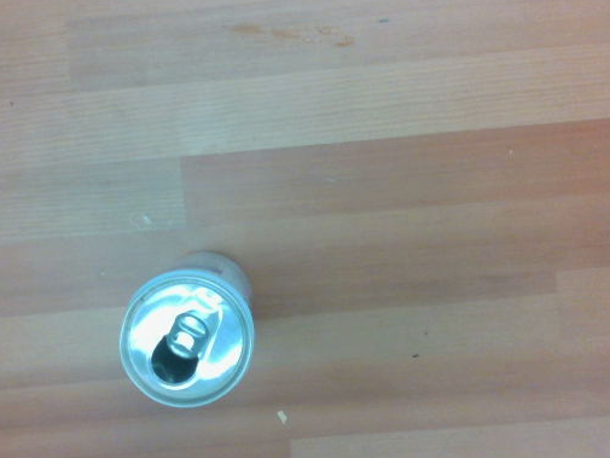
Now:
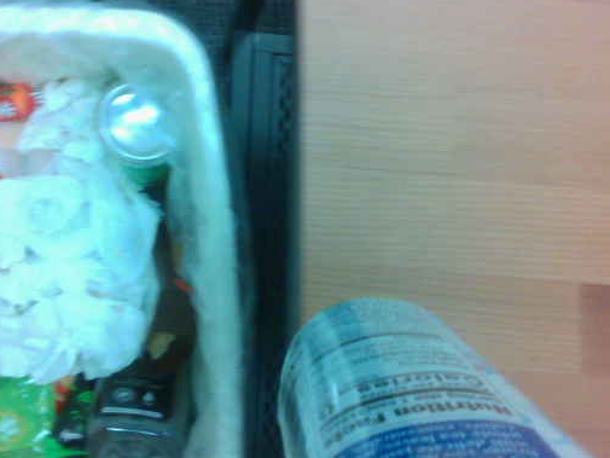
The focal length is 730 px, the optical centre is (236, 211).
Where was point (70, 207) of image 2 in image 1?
out of view
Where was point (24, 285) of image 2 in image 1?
out of view
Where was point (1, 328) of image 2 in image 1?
out of view
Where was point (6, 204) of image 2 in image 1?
out of view
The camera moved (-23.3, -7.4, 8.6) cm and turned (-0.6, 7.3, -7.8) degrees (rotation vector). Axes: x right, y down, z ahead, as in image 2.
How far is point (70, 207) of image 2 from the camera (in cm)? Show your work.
Same point in image 1: out of view, so can't triangulate
Depth by eye: about 48.6 cm
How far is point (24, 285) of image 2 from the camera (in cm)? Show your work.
Same point in image 1: out of view, so can't triangulate
Depth by eye: about 48.5 cm
